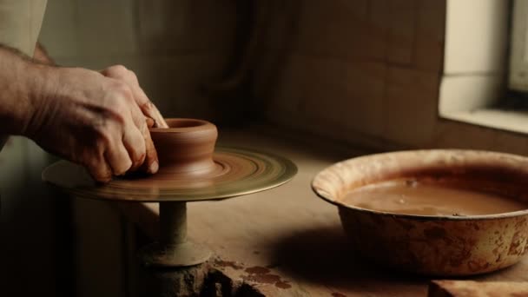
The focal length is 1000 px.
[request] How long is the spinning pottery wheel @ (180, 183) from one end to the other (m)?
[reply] 0.32 meters.
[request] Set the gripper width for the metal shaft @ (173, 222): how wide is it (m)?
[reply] 0.03 meters.
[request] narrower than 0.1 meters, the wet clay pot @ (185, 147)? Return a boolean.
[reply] True
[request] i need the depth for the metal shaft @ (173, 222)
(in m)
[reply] 1.25 meters.
